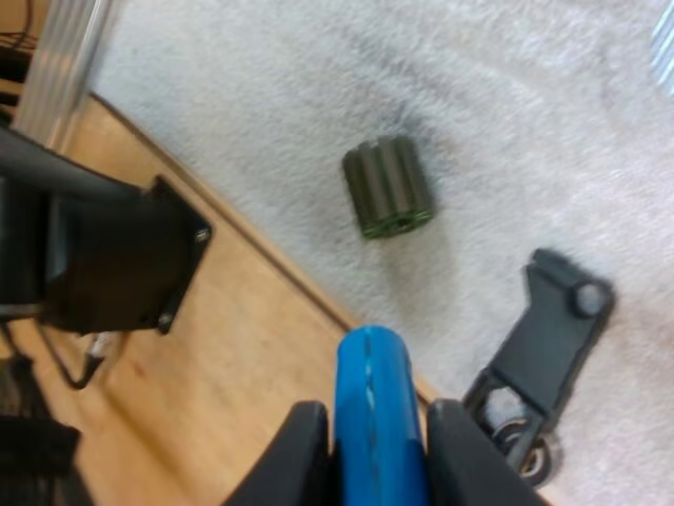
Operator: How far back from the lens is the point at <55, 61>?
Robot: 22.1 inches
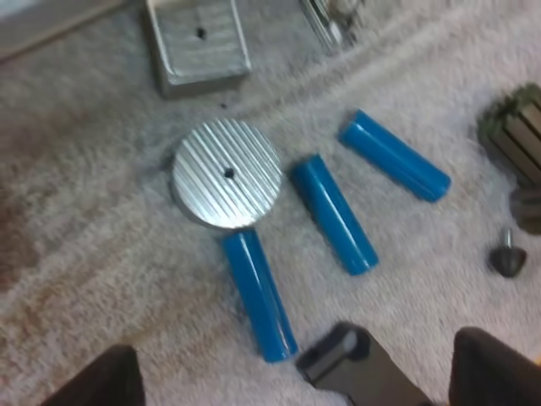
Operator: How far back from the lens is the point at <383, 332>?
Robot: 11.0 inches
